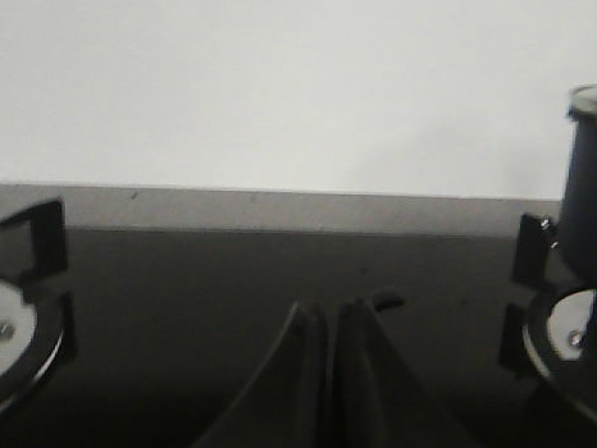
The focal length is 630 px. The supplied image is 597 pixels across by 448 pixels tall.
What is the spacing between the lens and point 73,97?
537mm

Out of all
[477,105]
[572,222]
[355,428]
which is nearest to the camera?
[355,428]

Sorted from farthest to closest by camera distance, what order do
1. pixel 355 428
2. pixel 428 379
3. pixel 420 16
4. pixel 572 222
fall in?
pixel 420 16 > pixel 428 379 > pixel 572 222 > pixel 355 428

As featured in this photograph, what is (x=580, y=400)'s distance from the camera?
1.052 feet

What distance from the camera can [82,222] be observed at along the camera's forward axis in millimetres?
503

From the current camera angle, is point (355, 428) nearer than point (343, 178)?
Yes

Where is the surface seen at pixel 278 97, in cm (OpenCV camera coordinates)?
(-1.7, -11.0, 54.3)

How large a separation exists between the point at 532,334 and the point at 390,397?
312mm

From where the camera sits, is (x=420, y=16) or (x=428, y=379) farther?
(x=420, y=16)

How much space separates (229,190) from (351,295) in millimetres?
200

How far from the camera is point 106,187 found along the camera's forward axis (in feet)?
1.874

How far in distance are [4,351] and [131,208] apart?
20.5 centimetres

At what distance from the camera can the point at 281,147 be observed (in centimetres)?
56.4

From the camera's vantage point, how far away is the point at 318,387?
0.087 meters

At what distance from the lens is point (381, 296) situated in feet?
1.368

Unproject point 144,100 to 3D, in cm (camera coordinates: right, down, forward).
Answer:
(-13.1, -10.5, 54.0)

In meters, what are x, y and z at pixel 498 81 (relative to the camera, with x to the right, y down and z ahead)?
(0.177, -0.126, 0.542)

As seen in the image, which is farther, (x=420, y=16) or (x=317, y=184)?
(x=317, y=184)

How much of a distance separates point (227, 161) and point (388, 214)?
15.2 cm

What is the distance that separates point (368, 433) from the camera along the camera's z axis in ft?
0.250

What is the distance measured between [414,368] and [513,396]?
0.172 ft

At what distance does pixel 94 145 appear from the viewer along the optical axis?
1.825 feet

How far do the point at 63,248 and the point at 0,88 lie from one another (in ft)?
0.675
